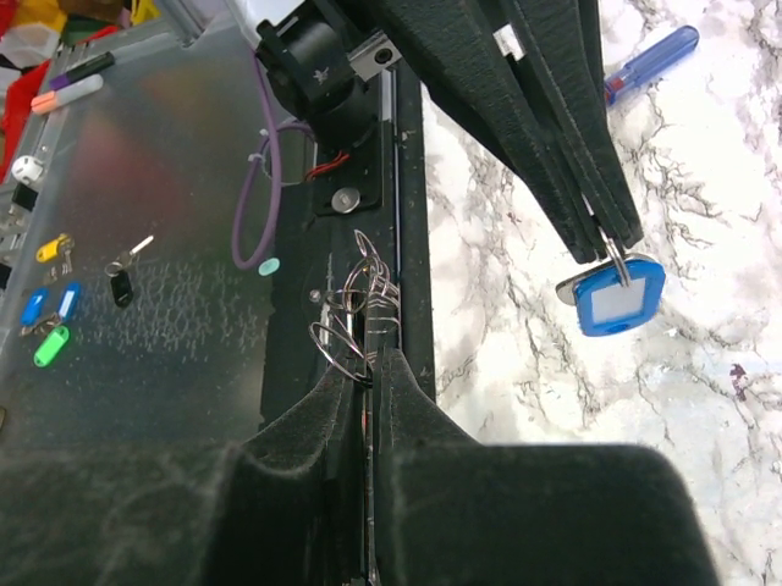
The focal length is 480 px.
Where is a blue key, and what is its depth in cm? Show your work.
Location: (31, 314)
Opposite edges: (25, 326), (44, 287)
Apparent size = √((44 - 25)² + (326 - 287)²) = 43 px
True size ≈ 4.9 cm
Distance from the camera = focal length × true size / apparent size = 480 × 4.9 / 43 = 54.7 cm
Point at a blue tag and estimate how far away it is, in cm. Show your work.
Location: (609, 308)
Opposite edges: (578, 312), (664, 281)
Apparent size = √((664 - 578)² + (312 - 281)²) = 91 px
True size ≈ 2.1 cm
Distance from the camera = focal length × true size / apparent size = 480 × 2.1 / 91 = 11.1 cm
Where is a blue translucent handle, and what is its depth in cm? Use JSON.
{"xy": [679, 43], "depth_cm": 41.3}
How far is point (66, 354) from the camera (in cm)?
51.5
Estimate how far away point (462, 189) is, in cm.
44.2
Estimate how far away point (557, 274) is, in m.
0.384
